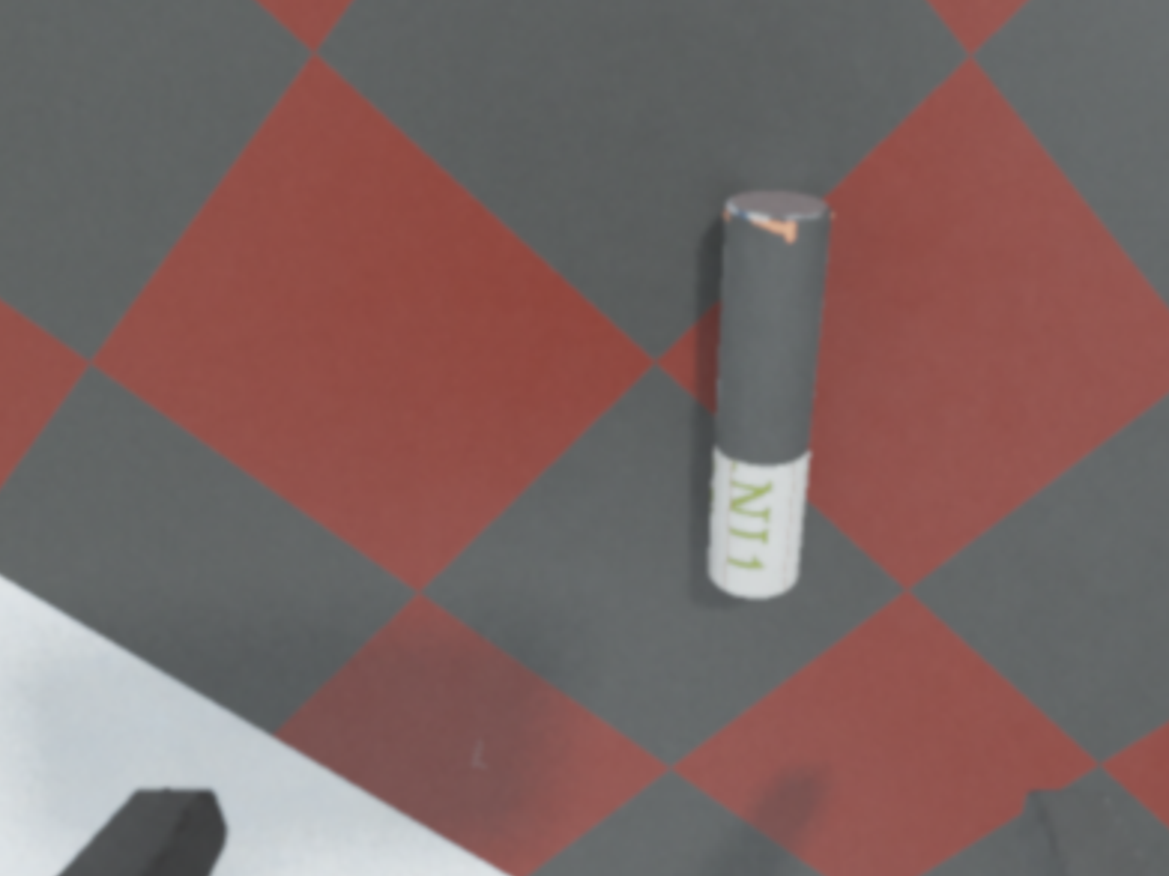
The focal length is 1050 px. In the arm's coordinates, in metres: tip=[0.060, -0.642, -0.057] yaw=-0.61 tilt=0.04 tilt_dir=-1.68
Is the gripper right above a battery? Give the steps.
Battery: pixel (766, 387)
Going straight down, the gripper lands at: (645, 567)
Error right in the image ≈ 0.014 m
Error up in the image ≈ 0.028 m
Image right, in the arm's axes = (cos(yaw), sin(yaw)) = (cos(-0.61), sin(-0.61)) = (0.820, -0.573)
Image up, in the arm's axes = (-sin(yaw), cos(yaw)) = (0.573, 0.820)
Move = error right · image right + error up · image up = 0.014 · (0.820, -0.573) + 0.028 · (0.573, 0.820) = (0.028, 0.015) m
New position = tip + move = (0.060, -0.642) + (0.028, 0.015) = (0.088, -0.627) m
Distance to move = √(0.028² + 0.015²) = 0.032 m
Lined up (within 0.02 m)? 0.032 ≥ 0.02, so no
